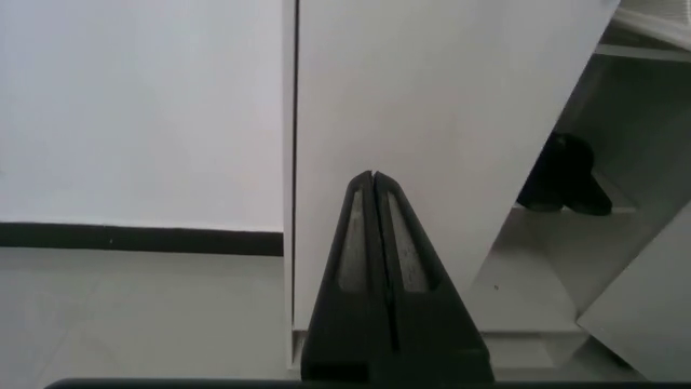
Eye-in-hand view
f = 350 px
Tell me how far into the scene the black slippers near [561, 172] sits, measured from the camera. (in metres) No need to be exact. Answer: about 0.48m
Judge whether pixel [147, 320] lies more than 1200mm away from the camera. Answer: no
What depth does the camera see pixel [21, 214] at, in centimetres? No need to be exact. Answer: about 65cm
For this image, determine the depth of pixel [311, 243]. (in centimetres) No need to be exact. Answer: about 36cm
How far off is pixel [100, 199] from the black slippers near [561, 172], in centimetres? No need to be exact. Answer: about 76cm
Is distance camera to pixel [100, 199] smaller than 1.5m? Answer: yes
